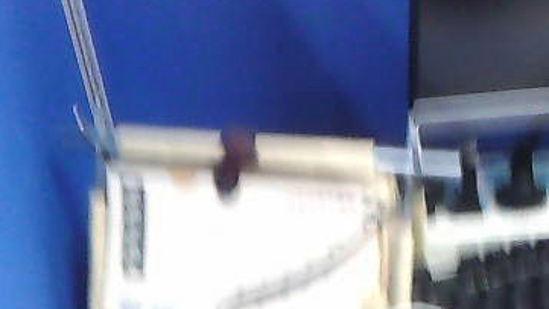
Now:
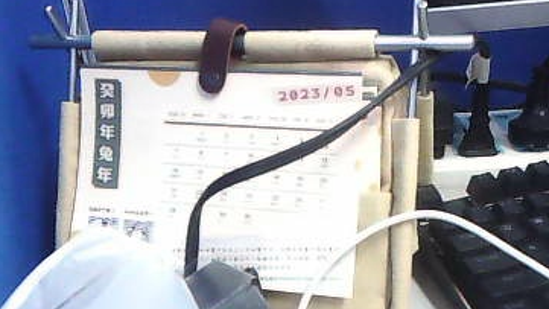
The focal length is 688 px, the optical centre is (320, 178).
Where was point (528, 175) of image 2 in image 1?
[511, 261]
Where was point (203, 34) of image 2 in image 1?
[219, 144]
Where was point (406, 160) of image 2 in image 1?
[403, 270]
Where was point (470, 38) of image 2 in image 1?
[461, 170]
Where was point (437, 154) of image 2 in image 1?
[430, 223]
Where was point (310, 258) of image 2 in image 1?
out of view
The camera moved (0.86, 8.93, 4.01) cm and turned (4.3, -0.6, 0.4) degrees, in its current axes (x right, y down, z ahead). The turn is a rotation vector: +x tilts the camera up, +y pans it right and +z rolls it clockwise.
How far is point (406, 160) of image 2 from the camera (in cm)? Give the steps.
Match in image 1: (403, 270)
Lens distortion: small
With the camera's turn undone = (403, 270) rotated by (-4.3, 0.6, -0.4) degrees = (412, 323)
Disparity in y = 323 - 160 = 163 px
Pixels from centre = 323 - 178 = 145 px
Depth = (focal length × move down - pixels from centre × move ahead) / disparity = (688 × 8.93 - 145 × 4.01) / 163 = (6143.84 - 581.45) / 163 = 5562.39 / 163 = 34.1 cm
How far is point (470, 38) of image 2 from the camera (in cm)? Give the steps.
Match in image 1: (461, 170)
Lens distortion: small
With the camera's turn undone = (461, 170) rotated by (-4.3, 0.6, -0.4) degrees = (469, 221)
Disparity in y = 221 - 38 = 183 px
Pixels from centre = 221 - 178 = 43 px
Depth = (focal length × move down - pixels from centre × move ahead) / disparity = (688 × 8.93 - 43 × 4.01) / 183 = (6143.84 - 172.43) / 183 = 5971.41 / 183 = 32.6 cm
